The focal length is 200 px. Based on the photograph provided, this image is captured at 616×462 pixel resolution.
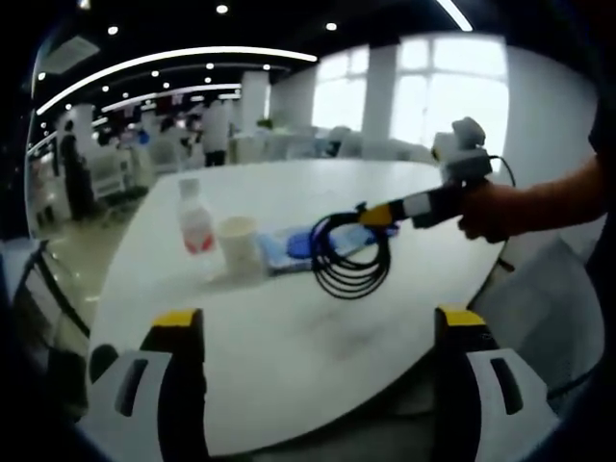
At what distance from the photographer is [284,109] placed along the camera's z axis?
5302mm

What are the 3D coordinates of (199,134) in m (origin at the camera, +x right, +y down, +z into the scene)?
(-1.560, -1.228, 2.209)

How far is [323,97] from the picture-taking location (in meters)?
3.948

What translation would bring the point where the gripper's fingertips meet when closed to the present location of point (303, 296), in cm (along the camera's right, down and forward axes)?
(-1.8, 6.0, 18.2)

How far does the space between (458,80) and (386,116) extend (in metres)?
1.353

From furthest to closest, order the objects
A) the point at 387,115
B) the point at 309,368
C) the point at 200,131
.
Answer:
the point at 387,115
the point at 200,131
the point at 309,368

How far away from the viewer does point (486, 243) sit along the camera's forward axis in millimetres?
493

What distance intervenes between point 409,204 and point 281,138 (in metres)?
1.721

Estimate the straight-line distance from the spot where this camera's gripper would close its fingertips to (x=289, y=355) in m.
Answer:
0.144

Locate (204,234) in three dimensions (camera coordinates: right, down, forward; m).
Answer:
(-0.166, 0.012, 0.272)

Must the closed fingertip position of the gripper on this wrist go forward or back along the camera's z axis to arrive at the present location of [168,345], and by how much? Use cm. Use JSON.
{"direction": "back", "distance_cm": 6.5}

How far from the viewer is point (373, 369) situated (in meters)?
0.200

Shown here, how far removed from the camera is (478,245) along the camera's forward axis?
1.576 feet

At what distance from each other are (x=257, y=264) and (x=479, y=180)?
1.227 ft

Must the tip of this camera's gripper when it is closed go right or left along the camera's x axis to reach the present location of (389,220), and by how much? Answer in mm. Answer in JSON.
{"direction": "right", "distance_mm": 89}

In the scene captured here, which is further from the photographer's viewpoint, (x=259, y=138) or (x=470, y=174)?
(x=259, y=138)

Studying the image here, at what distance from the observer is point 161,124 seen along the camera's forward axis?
1.858m

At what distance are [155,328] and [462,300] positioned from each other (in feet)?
1.418

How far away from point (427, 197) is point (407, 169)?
1403 mm

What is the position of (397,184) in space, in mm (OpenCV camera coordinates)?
(414, -213, 969)

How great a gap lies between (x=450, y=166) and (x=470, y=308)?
274 millimetres

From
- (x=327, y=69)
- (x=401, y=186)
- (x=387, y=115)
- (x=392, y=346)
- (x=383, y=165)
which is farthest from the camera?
(x=327, y=69)

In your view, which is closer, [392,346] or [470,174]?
[470,174]

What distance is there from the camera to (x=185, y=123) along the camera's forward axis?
231.2 cm

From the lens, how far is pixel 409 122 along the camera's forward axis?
246.4 centimetres

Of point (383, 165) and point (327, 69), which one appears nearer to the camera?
point (383, 165)

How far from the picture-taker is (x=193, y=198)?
0.253 m
